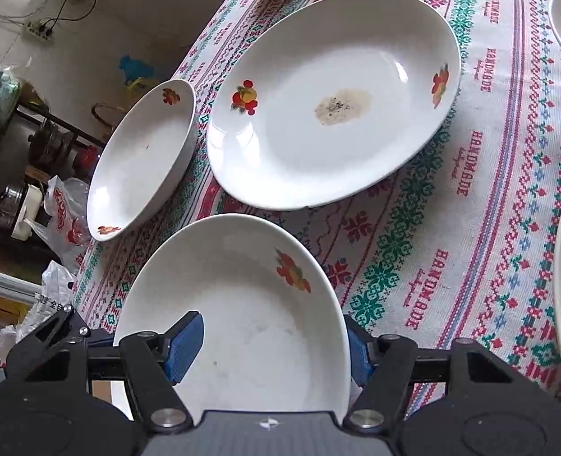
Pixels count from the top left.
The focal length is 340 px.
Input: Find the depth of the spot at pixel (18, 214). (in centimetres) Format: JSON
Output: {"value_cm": 108.1}
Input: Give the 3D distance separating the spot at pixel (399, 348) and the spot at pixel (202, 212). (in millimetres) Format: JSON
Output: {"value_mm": 207}
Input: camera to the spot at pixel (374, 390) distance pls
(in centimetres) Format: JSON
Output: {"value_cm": 6.7}
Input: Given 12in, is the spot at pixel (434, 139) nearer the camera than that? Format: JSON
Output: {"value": true}
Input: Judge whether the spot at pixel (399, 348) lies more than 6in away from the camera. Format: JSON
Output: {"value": false}
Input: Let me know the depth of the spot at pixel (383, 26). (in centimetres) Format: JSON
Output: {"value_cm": 20.2}
